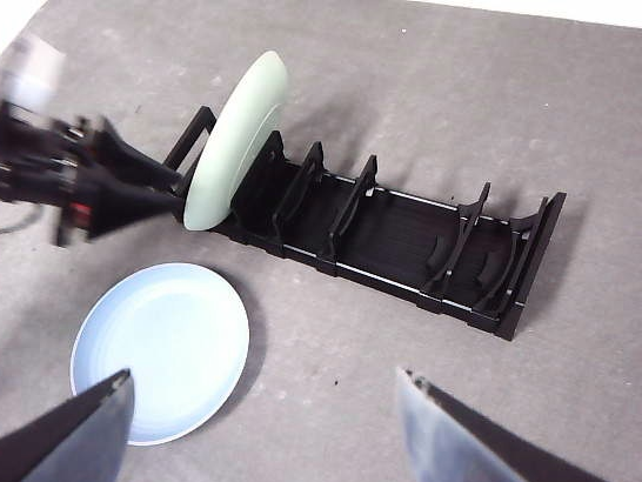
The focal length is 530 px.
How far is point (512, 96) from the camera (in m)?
0.617
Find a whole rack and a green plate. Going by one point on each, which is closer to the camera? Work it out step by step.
Whole rack: pixel (395, 252), depth ≈ 56.0 cm
Green plate: pixel (236, 134), depth ≈ 46.2 cm
Comparison: 46.2 < 56.0
Closer: green plate
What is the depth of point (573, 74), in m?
0.608
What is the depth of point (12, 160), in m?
0.407
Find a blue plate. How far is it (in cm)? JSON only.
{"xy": [162, 346], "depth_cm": 58.2}
